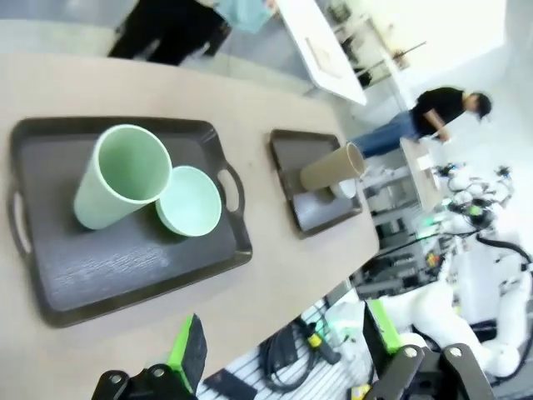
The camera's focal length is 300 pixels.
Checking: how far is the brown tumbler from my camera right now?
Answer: 732mm
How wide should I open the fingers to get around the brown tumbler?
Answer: 72mm
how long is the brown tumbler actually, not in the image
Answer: 174mm
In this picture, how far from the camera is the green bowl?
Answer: 469mm
